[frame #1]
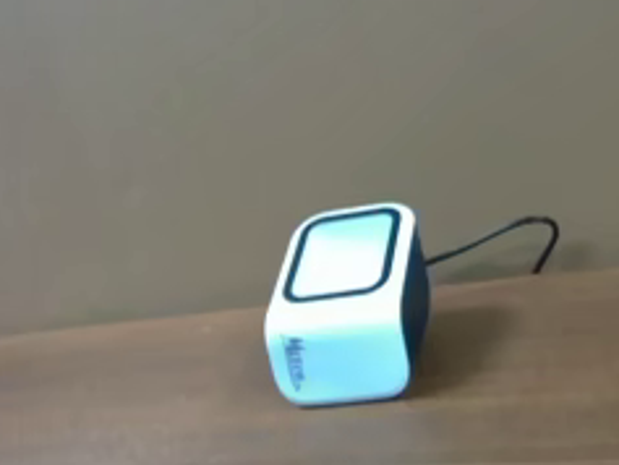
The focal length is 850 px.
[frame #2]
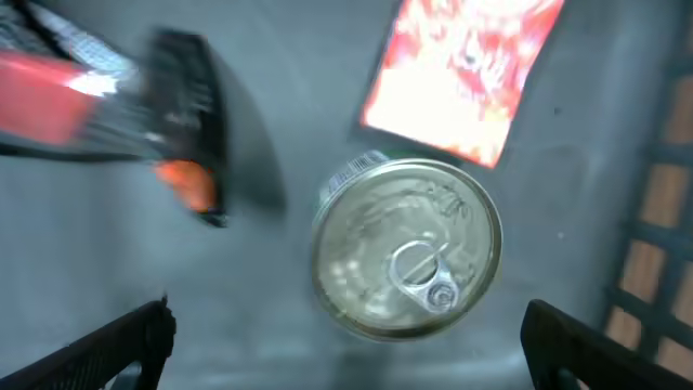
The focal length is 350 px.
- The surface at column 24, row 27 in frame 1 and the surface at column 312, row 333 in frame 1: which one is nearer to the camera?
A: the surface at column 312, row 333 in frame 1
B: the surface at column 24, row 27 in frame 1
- A
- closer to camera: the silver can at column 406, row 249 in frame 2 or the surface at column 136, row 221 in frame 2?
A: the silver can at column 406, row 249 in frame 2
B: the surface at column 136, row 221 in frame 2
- A
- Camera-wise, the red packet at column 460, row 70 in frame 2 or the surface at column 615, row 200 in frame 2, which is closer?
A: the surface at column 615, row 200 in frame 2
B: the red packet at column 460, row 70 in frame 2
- B
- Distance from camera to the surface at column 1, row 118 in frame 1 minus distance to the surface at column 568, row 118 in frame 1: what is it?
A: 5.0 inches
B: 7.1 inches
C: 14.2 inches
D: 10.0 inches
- B
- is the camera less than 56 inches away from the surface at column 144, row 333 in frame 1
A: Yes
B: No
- A
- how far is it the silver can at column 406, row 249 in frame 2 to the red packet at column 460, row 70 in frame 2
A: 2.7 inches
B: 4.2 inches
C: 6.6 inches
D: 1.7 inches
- A
